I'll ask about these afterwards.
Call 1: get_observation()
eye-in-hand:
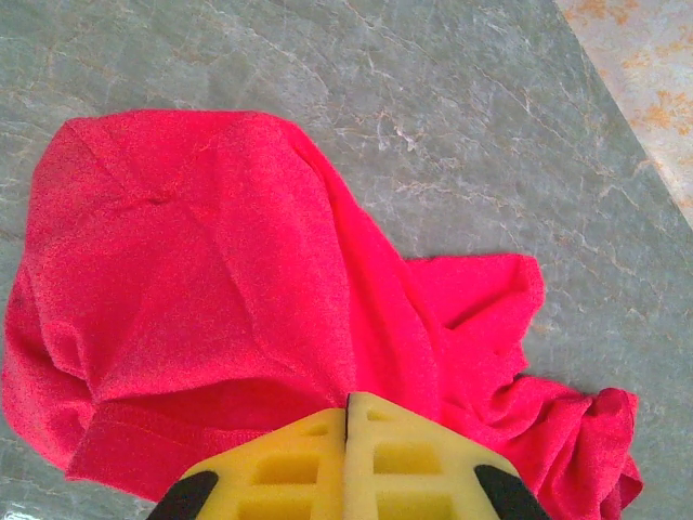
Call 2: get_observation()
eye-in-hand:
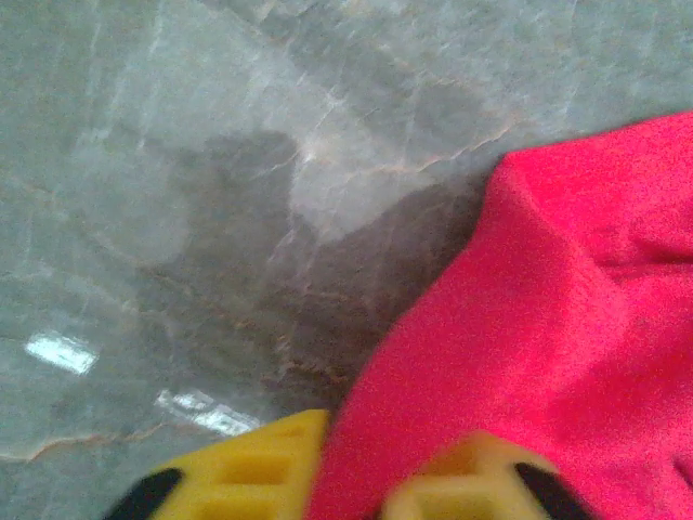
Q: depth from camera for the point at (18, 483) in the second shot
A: Roughly 110 millimeters from the viewpoint.
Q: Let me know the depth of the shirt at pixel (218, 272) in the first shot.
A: I'd estimate 200 millimeters.
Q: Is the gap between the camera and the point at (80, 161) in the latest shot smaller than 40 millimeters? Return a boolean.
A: false
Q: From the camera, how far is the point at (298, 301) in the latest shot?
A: That's 118 millimeters.
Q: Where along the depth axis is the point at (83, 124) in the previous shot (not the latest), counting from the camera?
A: Approximately 206 millimeters.
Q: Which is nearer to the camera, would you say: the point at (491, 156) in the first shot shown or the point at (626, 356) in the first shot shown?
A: It looks like the point at (491, 156) in the first shot shown is nearer.
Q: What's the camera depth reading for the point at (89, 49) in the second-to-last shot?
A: The camera is 210 millimeters from the point at (89, 49) in the second-to-last shot.
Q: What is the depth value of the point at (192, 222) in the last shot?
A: Roughly 108 millimeters from the viewpoint.
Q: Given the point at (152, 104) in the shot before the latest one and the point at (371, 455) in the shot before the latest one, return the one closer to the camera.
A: The point at (371, 455) in the shot before the latest one sits closer.
